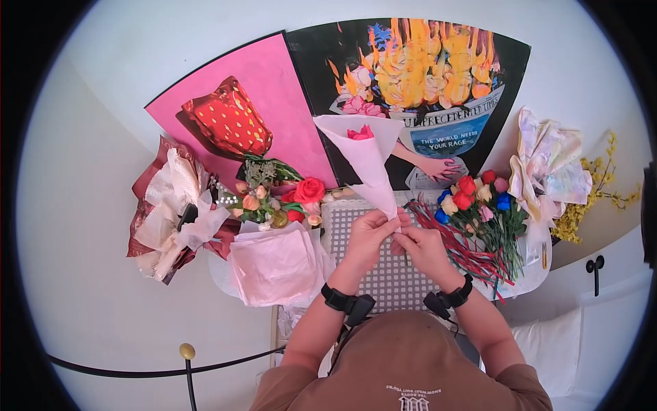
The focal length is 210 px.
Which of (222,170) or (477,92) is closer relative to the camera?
(477,92)

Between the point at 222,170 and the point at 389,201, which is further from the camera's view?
the point at 222,170

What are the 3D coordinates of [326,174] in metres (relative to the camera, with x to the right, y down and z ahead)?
(-0.030, -0.123, 0.635)

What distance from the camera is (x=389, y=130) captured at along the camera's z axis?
0.293 metres

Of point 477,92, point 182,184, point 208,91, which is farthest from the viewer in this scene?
point 182,184

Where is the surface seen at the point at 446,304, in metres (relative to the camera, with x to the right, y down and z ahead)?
(0.222, 0.179, 0.358)

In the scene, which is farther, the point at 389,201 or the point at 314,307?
the point at 314,307

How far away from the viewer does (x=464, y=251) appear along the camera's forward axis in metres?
0.544

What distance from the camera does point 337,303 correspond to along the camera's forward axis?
0.374m

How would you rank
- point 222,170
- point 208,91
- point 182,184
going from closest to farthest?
point 208,91, point 182,184, point 222,170

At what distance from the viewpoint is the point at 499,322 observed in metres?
0.285

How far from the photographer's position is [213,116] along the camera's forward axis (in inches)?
16.22

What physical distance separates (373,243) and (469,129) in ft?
1.174

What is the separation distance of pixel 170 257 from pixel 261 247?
305 mm

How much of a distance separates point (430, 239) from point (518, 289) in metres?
0.475

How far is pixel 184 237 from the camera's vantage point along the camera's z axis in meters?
0.438

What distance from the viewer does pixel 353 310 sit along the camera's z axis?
0.373 metres

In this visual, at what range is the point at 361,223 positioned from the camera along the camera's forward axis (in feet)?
1.283

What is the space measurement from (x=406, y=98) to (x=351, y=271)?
0.355 m

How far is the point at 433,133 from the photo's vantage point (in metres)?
0.440

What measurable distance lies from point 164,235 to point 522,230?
1.118 metres

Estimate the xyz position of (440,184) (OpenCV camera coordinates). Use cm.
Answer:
(34.0, -10.2, 62.6)

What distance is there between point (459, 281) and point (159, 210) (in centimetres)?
80.3
